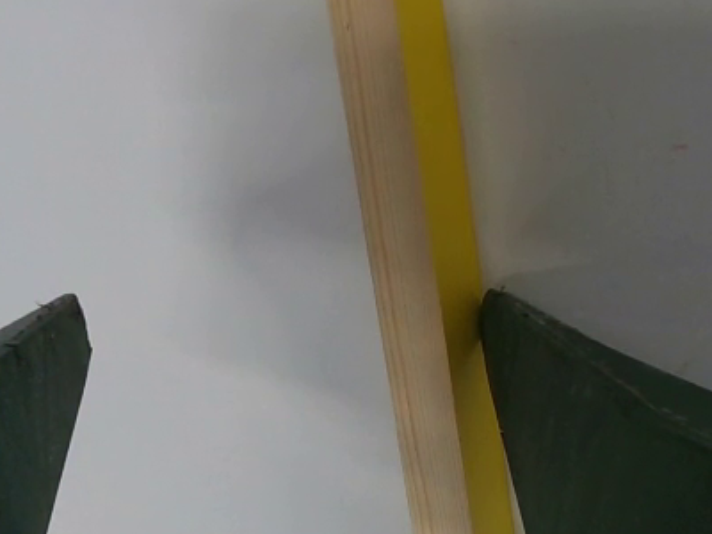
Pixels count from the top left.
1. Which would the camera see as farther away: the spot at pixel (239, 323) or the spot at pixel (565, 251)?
the spot at pixel (239, 323)
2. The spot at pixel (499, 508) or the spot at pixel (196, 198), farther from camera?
the spot at pixel (196, 198)
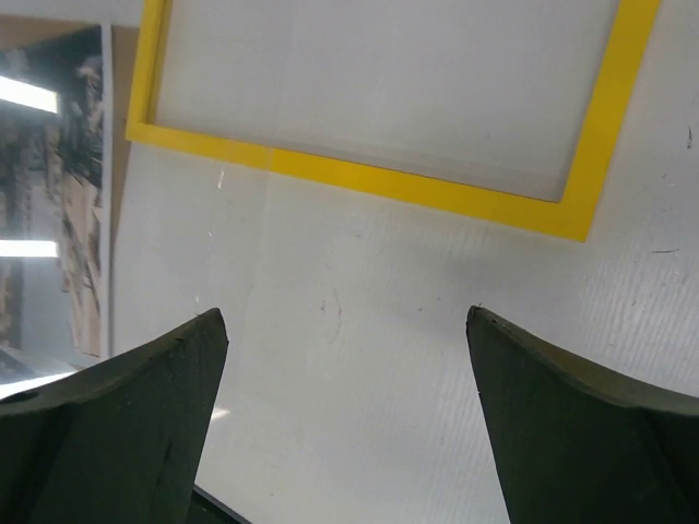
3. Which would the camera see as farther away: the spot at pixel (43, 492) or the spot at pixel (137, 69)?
the spot at pixel (137, 69)
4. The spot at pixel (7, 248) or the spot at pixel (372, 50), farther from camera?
the spot at pixel (7, 248)
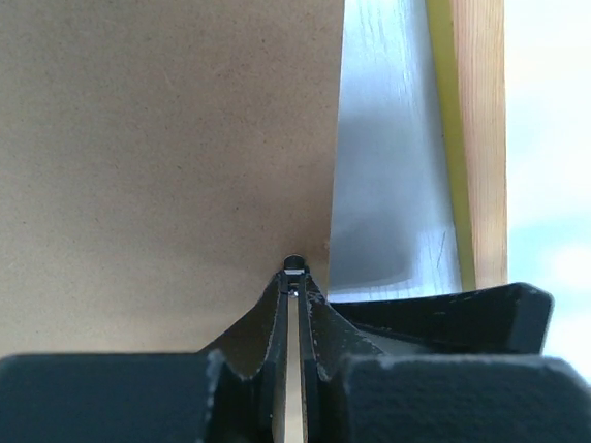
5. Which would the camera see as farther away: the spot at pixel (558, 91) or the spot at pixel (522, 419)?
the spot at pixel (558, 91)
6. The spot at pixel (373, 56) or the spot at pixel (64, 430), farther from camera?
the spot at pixel (373, 56)
